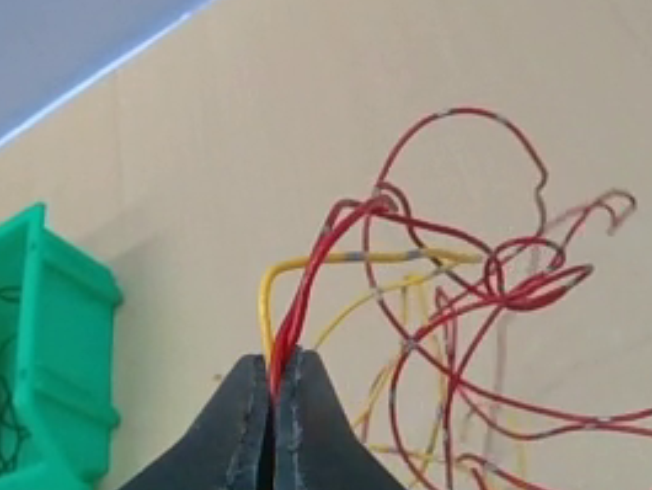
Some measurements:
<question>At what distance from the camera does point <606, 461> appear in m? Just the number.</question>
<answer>0.416</answer>
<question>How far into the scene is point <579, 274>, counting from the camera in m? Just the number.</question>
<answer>0.466</answer>
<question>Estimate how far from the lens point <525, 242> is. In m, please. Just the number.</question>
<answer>0.491</answer>
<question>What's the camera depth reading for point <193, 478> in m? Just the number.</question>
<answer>0.095</answer>
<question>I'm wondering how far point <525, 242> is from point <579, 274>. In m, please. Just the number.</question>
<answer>0.036</answer>
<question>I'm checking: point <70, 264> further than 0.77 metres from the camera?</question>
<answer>nope</answer>
